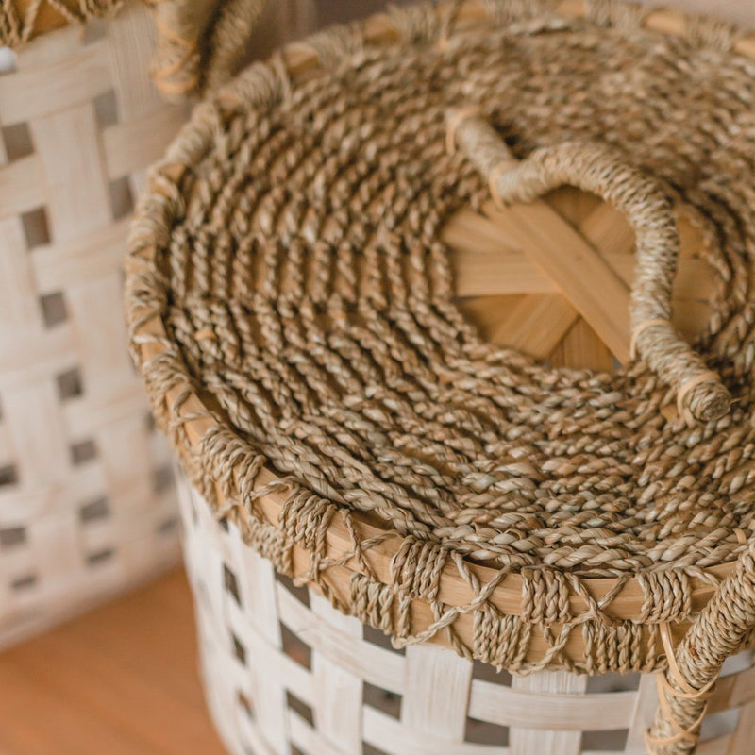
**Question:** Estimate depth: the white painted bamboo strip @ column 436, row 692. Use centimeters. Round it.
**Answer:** About 56 centimeters.

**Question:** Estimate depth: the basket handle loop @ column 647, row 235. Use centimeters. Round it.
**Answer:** About 59 centimeters.

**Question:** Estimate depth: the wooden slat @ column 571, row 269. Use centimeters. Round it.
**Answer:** About 62 centimeters.

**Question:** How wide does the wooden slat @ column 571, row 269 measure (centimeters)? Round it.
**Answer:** About 2 centimeters.

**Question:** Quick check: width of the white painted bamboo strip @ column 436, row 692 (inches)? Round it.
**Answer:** About 1 inch.

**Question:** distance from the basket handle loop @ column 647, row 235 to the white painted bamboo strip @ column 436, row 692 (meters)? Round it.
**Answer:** About 0.20 meters.

